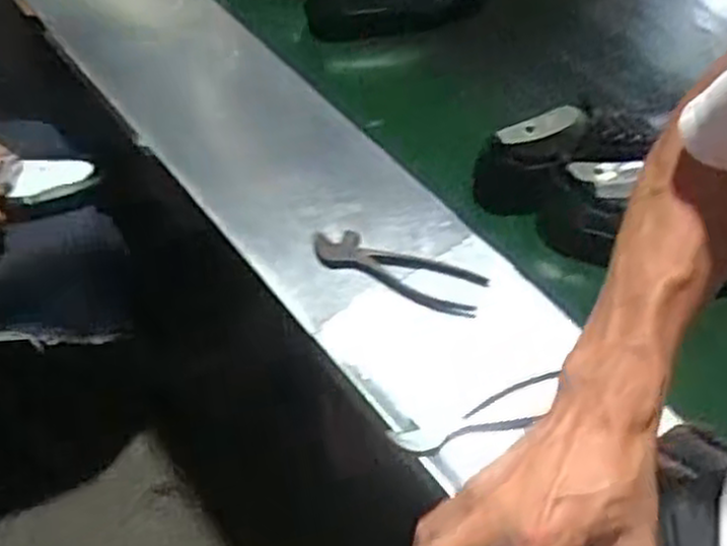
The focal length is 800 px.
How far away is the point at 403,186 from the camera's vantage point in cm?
96.3

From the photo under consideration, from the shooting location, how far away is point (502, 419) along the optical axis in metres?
0.765

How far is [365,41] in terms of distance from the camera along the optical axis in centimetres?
125.1

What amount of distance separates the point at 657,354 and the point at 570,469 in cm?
8.1

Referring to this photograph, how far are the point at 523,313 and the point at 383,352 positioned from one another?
15.4 centimetres

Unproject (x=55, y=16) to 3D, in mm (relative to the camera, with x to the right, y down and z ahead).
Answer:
(-447, -372, 1191)

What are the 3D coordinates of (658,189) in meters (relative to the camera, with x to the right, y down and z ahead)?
(0.175, -0.050, 0.469)

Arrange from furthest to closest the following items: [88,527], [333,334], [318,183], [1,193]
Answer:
[88,527] → [1,193] → [318,183] → [333,334]

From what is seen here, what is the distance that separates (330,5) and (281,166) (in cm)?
31.5

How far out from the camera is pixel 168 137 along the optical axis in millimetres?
1097

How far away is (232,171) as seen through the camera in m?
1.054

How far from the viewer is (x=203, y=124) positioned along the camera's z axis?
1186mm

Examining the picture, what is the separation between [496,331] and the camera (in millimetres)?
846

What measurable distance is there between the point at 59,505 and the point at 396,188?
3.115ft

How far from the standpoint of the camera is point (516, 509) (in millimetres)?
396

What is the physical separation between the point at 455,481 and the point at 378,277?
0.242 metres

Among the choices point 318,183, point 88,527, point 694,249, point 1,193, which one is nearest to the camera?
point 694,249

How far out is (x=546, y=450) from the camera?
41.3 centimetres

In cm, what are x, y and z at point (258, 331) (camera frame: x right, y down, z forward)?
(-17.9, 10.0, 138.4)

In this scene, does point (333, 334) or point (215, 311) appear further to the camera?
point (215, 311)

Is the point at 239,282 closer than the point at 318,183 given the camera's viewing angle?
No

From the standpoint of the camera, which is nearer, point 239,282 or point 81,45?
point 81,45

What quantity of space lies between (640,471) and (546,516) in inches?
2.24
